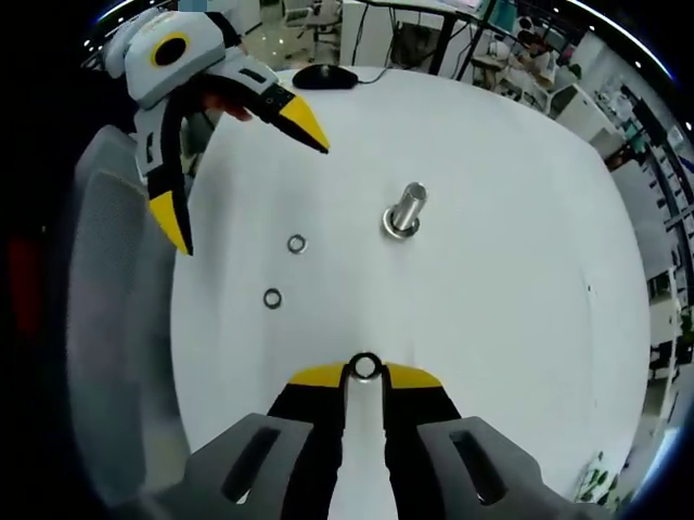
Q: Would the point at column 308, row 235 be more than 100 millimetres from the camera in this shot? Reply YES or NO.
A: YES
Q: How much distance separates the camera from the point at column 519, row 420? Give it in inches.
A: about 6.8 inches
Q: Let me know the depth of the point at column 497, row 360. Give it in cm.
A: about 19.6 centimetres
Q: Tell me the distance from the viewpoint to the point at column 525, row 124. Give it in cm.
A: about 34.3 centimetres
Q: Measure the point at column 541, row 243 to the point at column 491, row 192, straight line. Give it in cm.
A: about 10.4 centimetres
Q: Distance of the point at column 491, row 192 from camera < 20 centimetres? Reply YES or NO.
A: NO
